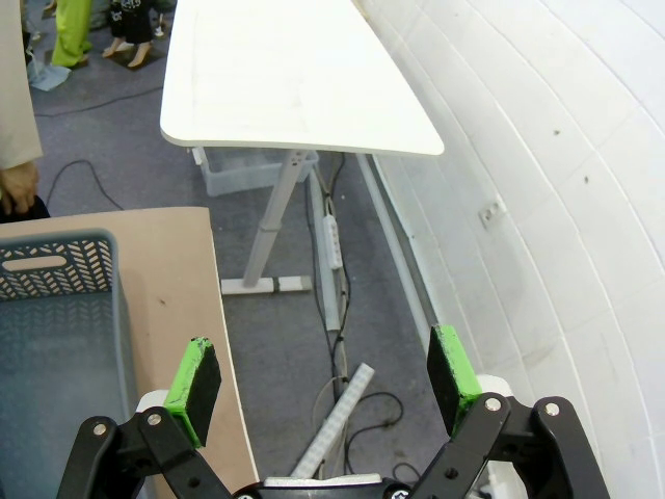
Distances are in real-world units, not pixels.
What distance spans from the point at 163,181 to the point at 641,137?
1.795 m

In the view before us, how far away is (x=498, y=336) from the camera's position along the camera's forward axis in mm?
1291

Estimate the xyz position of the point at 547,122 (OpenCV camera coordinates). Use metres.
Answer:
(0.678, -0.429, 1.005)

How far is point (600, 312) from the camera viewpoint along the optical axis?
0.901 m

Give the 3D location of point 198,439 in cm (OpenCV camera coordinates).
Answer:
(-4.3, 5.9, 10.8)

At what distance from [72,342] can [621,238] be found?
1.209 m

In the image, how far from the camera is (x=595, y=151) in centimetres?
86.4

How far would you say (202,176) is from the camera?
164.6 centimetres

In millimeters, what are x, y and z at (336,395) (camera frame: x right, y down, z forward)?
(15, 517, 1360)

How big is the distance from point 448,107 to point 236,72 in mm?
1005

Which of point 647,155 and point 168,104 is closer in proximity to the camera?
point 168,104

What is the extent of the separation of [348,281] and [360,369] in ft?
1.317

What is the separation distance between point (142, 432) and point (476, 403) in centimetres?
9.4

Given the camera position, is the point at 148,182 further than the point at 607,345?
Yes

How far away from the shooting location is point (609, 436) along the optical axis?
83.9cm

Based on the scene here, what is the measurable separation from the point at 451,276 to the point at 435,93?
2.570 feet

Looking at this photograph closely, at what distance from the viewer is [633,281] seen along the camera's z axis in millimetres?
798

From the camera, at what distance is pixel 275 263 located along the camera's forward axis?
5.134 feet

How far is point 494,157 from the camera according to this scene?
1235mm

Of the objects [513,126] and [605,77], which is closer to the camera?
[605,77]

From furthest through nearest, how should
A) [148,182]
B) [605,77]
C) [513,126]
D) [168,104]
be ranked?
[148,182] → [513,126] → [605,77] → [168,104]

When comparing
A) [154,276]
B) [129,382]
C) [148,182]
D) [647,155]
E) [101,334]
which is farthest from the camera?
[148,182]

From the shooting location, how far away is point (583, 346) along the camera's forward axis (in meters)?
0.955
